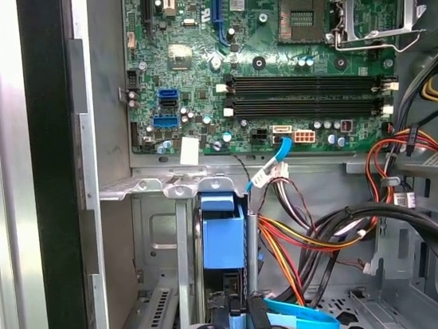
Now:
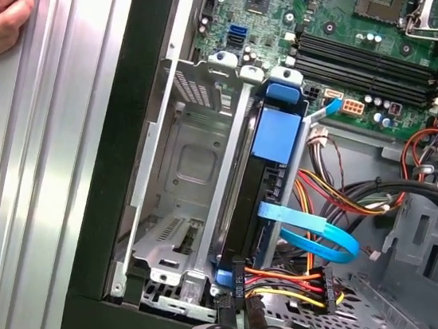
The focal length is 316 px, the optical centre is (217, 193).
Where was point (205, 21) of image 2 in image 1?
[132, 94]
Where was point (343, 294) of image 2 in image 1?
[345, 326]
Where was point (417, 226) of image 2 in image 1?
[398, 241]
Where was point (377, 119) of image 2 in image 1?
[331, 141]
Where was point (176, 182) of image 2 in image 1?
[154, 254]
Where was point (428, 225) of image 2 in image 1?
[409, 238]
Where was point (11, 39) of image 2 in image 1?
out of view
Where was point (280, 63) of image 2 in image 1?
[220, 112]
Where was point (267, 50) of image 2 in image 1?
[203, 103]
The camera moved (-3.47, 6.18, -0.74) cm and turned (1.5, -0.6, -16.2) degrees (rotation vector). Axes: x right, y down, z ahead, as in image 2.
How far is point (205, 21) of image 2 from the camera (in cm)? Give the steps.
Match in image 1: (132, 94)
Lens distortion: small
With the camera's turn undone = (132, 94) rotated by (-1.5, 0.6, 16.2) degrees = (166, 84)
Shift in y = 84 - 21 = 63 px
Pixels from centre = 84 - 193 = -109 px
Depth = (focal length × move down - pixels from centre × move ahead) / shift = (316 × 6.18 - (-109) × (-0.74)) / 63 = (1952.88 - 80.66) / 63 = 1872.22 / 63 = 29.7 cm
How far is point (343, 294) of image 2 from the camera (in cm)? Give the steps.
Match in image 1: (345, 326)
Lens distortion: small
With the camera's turn undone = (345, 326) rotated by (-1.5, 0.6, 16.2) degrees = (306, 368)
Shift in y = 368 - 294 = 74 px
Pixels from centre = 368 - 193 = 175 px
Depth = (focal length × move down - pixels from centre × move ahead) / shift = (316 × 6.18 - 175 × (-0.74)) / 74 = (1952.88 - (-129.5)) / 74 = 2082.38 / 74 = 28.1 cm
